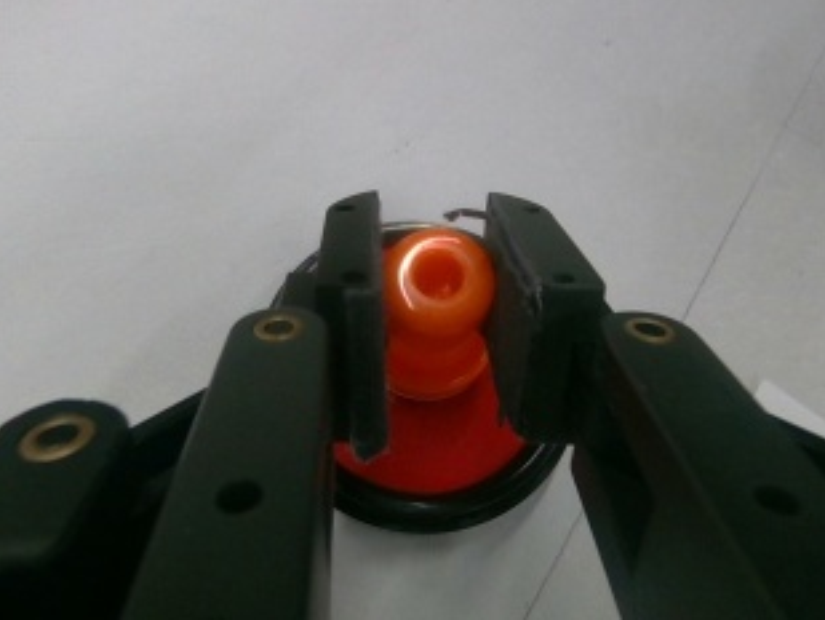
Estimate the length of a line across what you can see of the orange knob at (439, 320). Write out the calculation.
True size: about 3.1 cm
Edge pixels: (439, 228), (439, 396)
Apparent size = 396 - 228 = 168 px
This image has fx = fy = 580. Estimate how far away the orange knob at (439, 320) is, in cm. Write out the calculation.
Distance = focal length * true size / apparent size = 580 * 3.1 / 168 = 10.7 cm
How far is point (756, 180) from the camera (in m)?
0.167
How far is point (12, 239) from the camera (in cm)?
14.0
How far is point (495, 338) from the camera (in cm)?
9.8
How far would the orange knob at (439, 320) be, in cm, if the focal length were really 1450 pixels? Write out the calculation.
Distance = focal length * true size / apparent size = 1450 * 3.1 / 168 = 26.8 cm
